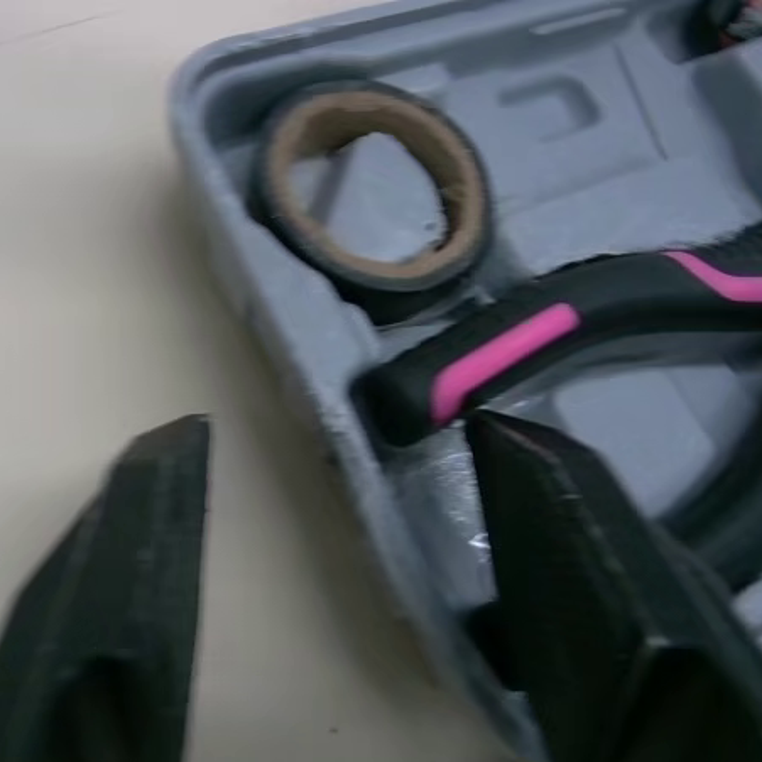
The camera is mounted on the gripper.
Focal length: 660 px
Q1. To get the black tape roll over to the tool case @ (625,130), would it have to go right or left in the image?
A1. right

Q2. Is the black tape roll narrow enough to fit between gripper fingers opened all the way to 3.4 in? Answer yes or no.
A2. yes

